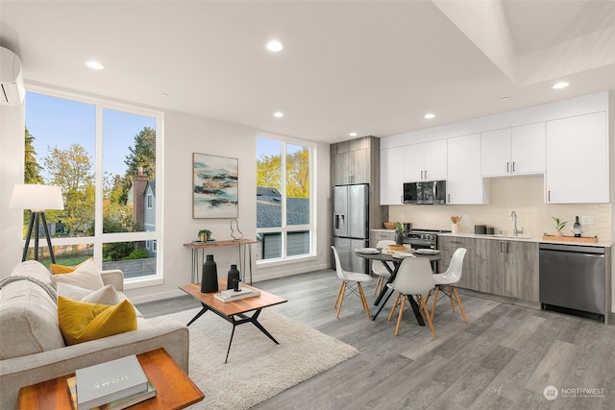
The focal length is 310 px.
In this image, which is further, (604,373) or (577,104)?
(577,104)

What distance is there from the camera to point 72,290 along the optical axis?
2.12 meters

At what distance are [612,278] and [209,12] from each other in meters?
5.35

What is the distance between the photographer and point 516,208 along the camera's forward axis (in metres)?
4.68

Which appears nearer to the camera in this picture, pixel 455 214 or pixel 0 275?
pixel 0 275

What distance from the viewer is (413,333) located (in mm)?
3225

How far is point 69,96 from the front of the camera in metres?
3.85

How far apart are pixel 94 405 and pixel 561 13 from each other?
14.6 ft

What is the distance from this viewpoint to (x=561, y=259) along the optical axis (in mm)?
3807

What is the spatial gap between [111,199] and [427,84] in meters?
4.23

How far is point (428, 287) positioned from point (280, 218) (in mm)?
3410

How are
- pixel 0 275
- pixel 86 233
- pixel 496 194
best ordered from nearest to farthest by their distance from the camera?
pixel 0 275, pixel 86 233, pixel 496 194

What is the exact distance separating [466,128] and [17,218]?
6.10 m

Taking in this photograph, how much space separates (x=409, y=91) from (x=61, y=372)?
3926mm

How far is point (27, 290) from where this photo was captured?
1760 millimetres

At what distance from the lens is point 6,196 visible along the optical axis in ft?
11.0

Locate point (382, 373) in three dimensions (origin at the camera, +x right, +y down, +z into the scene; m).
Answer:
(0.60, 1.33, 2.45)

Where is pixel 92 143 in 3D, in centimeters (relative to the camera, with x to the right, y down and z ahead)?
(-279, -80, 404)

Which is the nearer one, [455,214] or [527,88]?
[527,88]

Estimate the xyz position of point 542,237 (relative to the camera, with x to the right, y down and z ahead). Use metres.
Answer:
(3.20, 0.44, 4.23)

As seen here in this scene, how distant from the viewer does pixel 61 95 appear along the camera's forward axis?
150 inches

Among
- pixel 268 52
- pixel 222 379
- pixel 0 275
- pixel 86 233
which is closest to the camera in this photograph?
pixel 222 379

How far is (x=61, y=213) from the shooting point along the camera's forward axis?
381 centimetres
